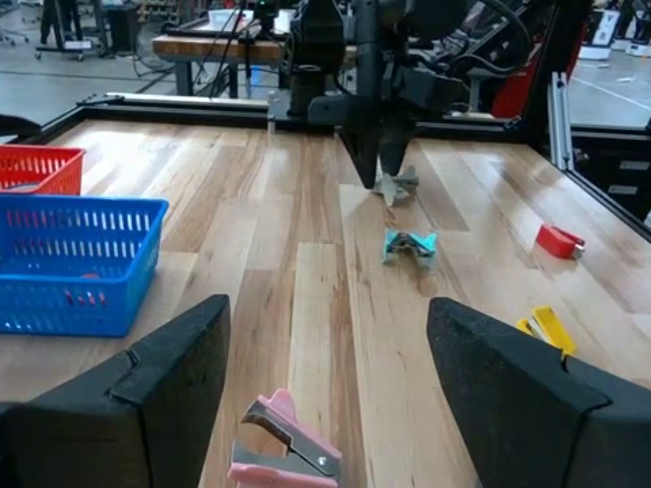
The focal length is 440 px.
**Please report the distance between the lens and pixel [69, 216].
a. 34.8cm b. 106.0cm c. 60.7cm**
a.

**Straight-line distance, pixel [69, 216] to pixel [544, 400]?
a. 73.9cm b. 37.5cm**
b.

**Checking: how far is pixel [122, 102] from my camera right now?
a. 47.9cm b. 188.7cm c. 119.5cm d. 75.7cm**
d.

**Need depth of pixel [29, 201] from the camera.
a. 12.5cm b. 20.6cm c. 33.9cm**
c.

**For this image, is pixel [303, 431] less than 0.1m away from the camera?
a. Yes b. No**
b.

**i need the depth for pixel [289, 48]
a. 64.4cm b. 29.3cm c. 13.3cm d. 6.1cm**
a.

